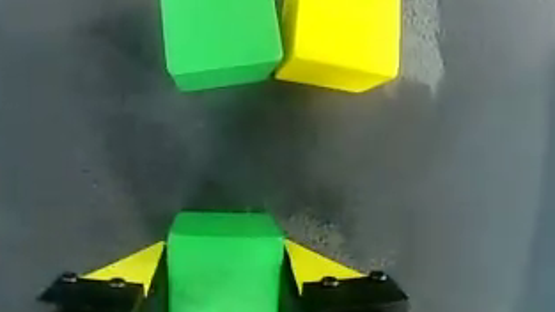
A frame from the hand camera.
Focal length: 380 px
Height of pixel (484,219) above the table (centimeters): 0.0
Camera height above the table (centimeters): 11.4
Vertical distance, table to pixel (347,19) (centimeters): 2.8
